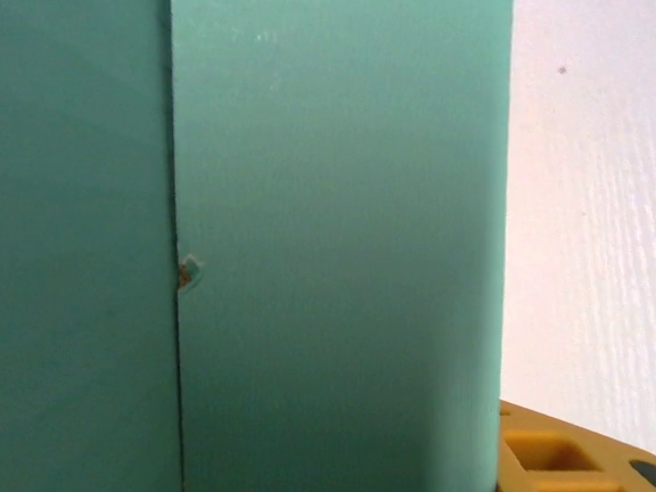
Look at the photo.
What distance separates the paper box seen at (337, 249) from the camera in centimeters? Round it. Don't use digits.
Answer:
six centimetres
Between the point at (576, 467) and the point at (566, 173), which is at greater depth?
Answer:
the point at (566, 173)
Is the point at (614, 283) more than 8 centimetres from where the picture was taken? Return a boolean.
Answer:
true
does the camera sit more than 30 centimetres from the point at (534, 66)
Return a boolean.
Answer:
false
